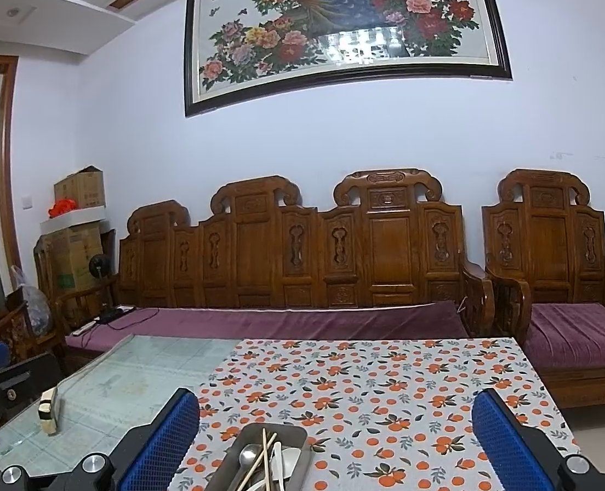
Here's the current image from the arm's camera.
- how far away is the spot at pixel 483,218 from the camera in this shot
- 146.2 centimetres.
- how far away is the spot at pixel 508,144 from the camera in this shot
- 138.9 centimetres.
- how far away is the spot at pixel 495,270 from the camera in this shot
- 129.1 centimetres.
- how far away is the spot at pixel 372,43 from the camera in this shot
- 151.2 centimetres.
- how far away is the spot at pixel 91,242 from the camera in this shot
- 198.7 centimetres.
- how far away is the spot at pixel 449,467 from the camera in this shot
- 41.8 centimetres.
